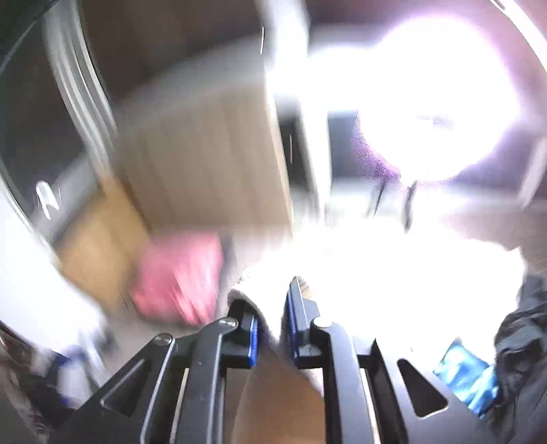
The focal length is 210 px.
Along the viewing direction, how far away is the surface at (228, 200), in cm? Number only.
57.8

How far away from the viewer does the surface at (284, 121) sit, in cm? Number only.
47.7

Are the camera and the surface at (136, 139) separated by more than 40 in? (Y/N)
N.

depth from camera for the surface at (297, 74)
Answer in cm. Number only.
36.5

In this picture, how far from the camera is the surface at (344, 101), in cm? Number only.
38.3

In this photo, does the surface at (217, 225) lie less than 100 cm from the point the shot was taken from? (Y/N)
Y.

